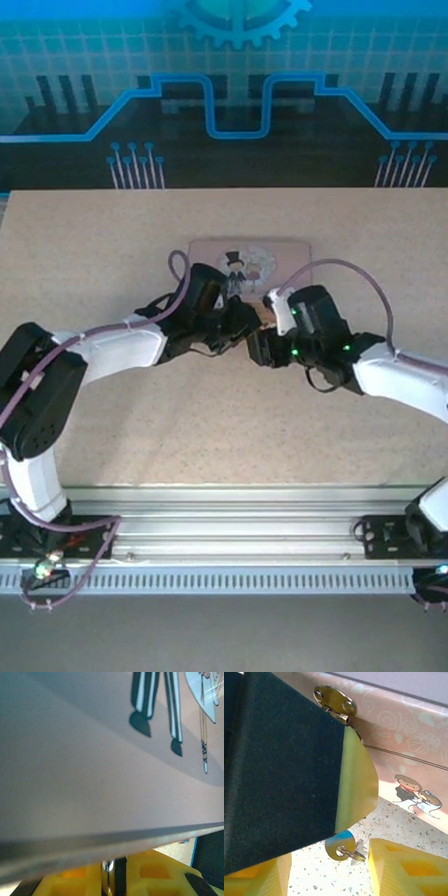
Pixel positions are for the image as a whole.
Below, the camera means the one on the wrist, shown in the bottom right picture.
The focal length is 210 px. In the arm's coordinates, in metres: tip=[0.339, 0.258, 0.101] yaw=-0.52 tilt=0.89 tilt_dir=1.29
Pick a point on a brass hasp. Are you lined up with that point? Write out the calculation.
Brass hasp: pixel (335, 700)
Spot straight below the gripper: (329, 848)
Offset right in the picture ≈ 0.012 m
Offset up in the picture ≈ 0.057 m
Picture right, in the arm's axes = (cos(yaw), sin(yaw)) = (cos(-0.52), sin(-0.52)) = (0.868, -0.497)
Picture up, in the arm's axes = (-sin(yaw), cos(yaw)) = (0.497, 0.868)
Move = offset right × picture right + offset up × picture up = 0.012 × (0.868, -0.497) + 0.057 × (0.497, 0.868) = (0.039, 0.044) m
Target = tip + move = (0.339, 0.258) + (0.039, 0.044) = (0.378, 0.302) m
Length of the move = √(0.039² + 0.044²) = 0.059 m
Lined up (within 0.02 m)? 0.059 ≥ 0.02, so no
